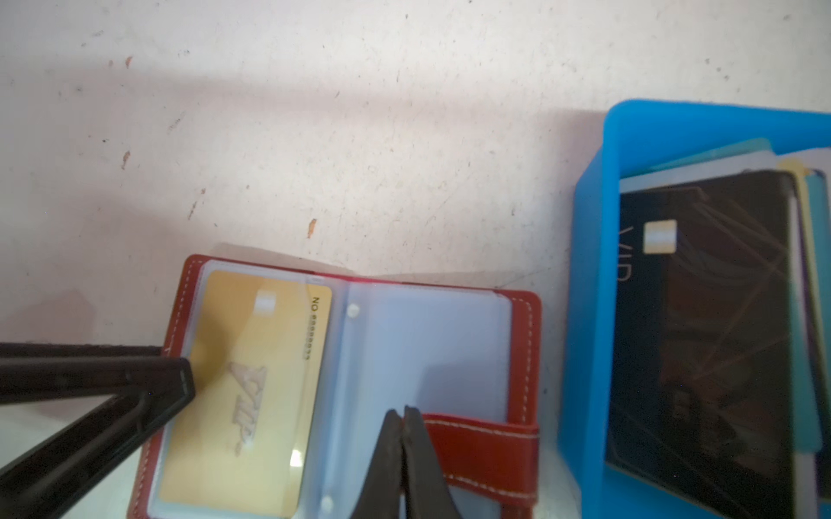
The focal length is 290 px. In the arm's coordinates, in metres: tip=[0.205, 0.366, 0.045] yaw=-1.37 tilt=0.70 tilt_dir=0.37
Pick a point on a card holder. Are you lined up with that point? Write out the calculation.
Card holder: pixel (427, 342)
Where the gripper would land if it went straight down: (407, 399)
Offset right in the image: about 0.010 m
Offset up in the image: about 0.024 m
Image right, in the arm's axes = (cos(yaw), sin(yaw)) = (cos(-1.37), sin(-1.37)) = (0.199, -0.980)
Image up, in the arm's axes = (-sin(yaw), cos(yaw)) = (0.980, 0.199)
Move = offset right * image right + offset up * image up = 0.010 * (0.199, -0.980) + 0.024 * (0.980, 0.199) = (0.026, -0.005) m
New position = tip + move = (0.205, 0.366) + (0.026, -0.005) = (0.231, 0.361) m
Distance to move = sqrt(0.026^2 + (-0.005)^2) = 0.026 m
Lined up (within 0.02 m)? 0.026 >= 0.02, so no
